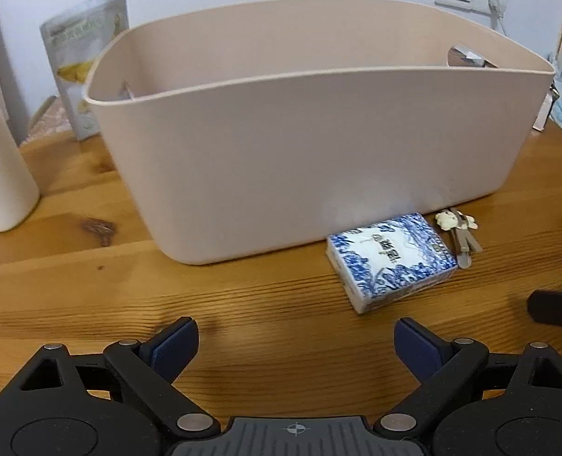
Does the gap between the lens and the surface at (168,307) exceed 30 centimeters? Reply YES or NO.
NO.
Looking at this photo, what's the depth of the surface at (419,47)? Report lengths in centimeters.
That's 30.3 centimeters.
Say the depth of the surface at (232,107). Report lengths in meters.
Maybe 0.123 meters.
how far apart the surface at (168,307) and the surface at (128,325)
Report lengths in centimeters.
Around 2.7 centimeters, point to point.
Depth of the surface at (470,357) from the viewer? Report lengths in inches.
Approximately 3.2 inches.
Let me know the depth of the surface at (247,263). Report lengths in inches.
I'd say 8.3 inches.
